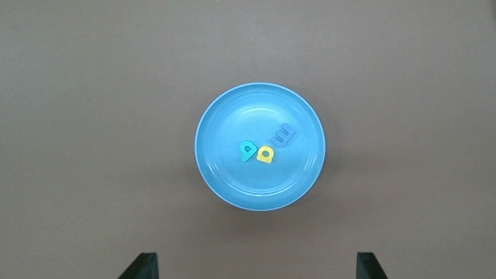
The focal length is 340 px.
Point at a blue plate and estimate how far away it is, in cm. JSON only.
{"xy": [261, 139], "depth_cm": 52.5}
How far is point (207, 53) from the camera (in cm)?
51.6
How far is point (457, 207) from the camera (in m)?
0.556
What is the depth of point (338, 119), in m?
0.534
